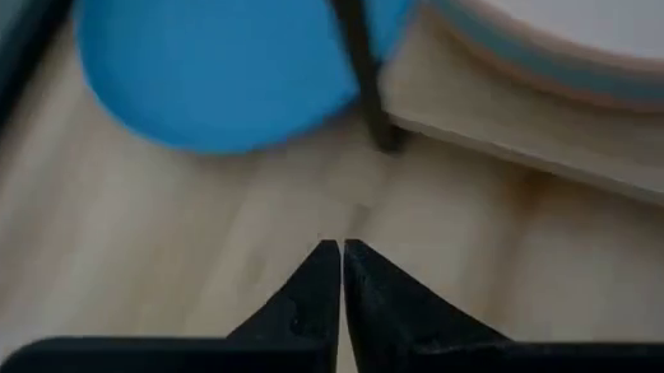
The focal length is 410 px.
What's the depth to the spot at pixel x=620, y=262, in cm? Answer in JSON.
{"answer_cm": 16.4}
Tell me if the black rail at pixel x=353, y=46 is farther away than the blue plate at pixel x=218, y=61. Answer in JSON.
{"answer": false}
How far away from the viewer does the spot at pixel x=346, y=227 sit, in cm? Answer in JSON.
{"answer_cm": 18.9}
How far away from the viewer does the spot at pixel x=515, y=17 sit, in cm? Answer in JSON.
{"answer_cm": 11.5}
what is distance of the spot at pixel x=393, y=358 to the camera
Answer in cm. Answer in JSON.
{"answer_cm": 6.7}
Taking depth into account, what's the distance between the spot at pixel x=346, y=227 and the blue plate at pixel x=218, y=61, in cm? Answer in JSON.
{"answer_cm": 11.4}
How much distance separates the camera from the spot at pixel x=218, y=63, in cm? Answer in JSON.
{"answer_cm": 22.0}
